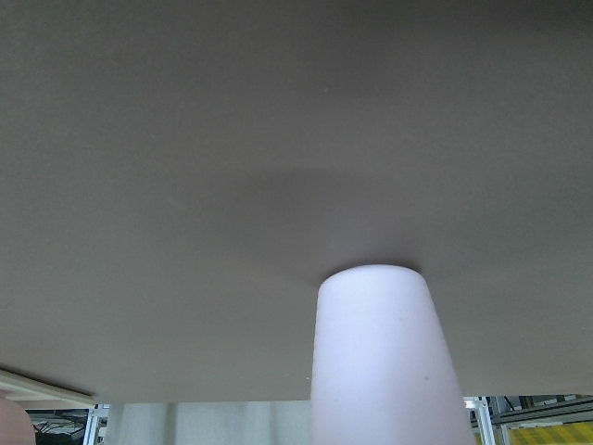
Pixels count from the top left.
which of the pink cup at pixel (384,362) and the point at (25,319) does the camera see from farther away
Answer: the point at (25,319)
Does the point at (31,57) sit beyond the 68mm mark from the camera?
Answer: yes
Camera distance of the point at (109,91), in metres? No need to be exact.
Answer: 0.11m
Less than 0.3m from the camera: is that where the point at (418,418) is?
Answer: yes
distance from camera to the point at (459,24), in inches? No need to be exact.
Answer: 4in
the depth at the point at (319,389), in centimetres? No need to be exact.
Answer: 19cm
